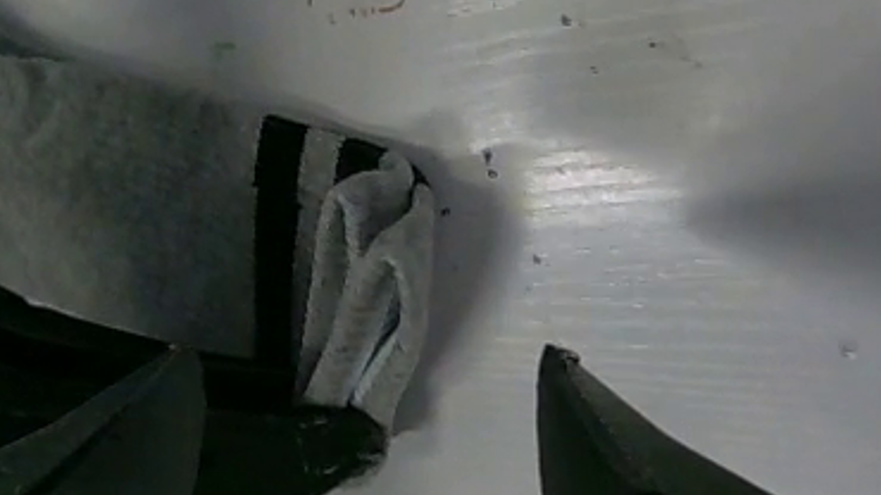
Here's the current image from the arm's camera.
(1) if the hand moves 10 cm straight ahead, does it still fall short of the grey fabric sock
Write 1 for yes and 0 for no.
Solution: 0
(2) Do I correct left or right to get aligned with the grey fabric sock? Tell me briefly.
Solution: Should be left.
